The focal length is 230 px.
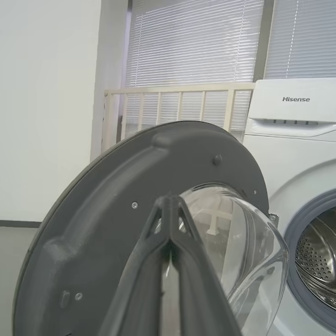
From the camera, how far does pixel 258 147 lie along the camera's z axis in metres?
0.533

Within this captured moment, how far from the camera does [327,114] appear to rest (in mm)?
454

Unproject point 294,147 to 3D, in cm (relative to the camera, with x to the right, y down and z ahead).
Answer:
(27.8, -4.6, 48.8)

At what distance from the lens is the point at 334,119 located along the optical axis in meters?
0.448

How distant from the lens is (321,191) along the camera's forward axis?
473mm

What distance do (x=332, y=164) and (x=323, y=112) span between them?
0.361 ft

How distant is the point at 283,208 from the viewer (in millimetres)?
514

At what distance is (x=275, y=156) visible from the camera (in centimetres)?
51.0

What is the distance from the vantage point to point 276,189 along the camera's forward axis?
509 mm

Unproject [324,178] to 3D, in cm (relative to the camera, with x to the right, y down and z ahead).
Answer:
(33.7, 2.2, 46.8)

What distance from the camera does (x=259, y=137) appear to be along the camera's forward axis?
20.88 inches

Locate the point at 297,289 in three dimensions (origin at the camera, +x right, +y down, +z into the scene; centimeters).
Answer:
(30.4, 28.5, 49.8)

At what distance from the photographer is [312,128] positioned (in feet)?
1.542
